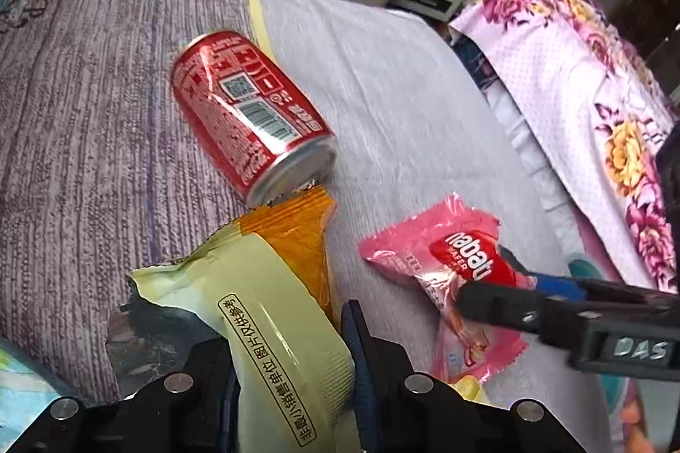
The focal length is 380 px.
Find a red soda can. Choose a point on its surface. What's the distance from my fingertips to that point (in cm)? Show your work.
Where the fingertips would meet: at (294, 318), depth ≈ 13.1 cm
Red soda can: at (259, 129), depth ≈ 17.1 cm
Forward = object depth − fingertip depth = 17.1 − 13.1 = 4.0 cm
Right of the fingertips ≈ -1.6 cm
Down from the fingertips ≈ -7.7 cm
Straight-line distance = √(forward² + right² + down²) = √(4.0² + (-1.6)² + (-7.7)²) = 8.8 cm
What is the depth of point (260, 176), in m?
0.171
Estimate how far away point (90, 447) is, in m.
0.060
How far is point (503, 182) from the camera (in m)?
0.300
